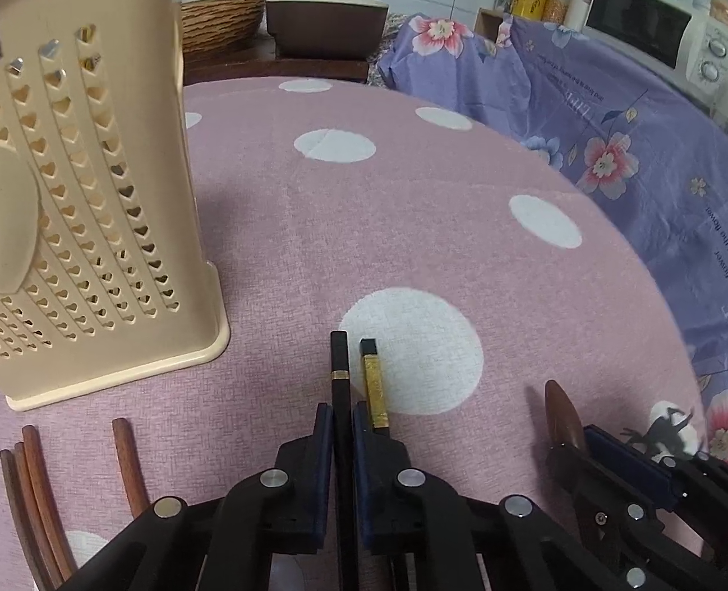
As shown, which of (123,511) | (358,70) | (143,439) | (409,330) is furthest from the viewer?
(358,70)

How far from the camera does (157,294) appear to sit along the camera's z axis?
0.100m

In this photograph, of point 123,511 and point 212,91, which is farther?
point 212,91

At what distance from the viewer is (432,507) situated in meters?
0.064

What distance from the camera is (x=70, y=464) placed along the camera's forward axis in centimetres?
9.1

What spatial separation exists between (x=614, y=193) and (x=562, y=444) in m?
0.646

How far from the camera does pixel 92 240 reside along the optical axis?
7.2cm

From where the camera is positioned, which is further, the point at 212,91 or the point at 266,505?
the point at 212,91

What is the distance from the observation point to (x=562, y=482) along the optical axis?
0.106m

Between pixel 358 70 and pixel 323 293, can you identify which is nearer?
pixel 323 293

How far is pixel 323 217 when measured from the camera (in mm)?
208

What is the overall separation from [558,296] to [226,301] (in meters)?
0.196

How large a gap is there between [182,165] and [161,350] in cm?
8.0

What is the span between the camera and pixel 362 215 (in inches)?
8.42

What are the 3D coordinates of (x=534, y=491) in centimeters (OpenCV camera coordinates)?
(7.5, 8.2, 11.7)

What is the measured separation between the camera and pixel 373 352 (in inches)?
5.66

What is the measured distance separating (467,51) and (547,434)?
2.324ft

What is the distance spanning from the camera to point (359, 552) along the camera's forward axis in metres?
0.096

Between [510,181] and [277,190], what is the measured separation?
206mm

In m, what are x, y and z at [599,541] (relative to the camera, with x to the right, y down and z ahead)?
(0.077, 0.074, 0.068)

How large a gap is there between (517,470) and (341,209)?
0.584ft

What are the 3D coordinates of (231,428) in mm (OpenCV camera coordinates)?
(-51, 51, 119)

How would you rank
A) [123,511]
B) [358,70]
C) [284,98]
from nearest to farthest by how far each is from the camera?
[123,511] → [284,98] → [358,70]
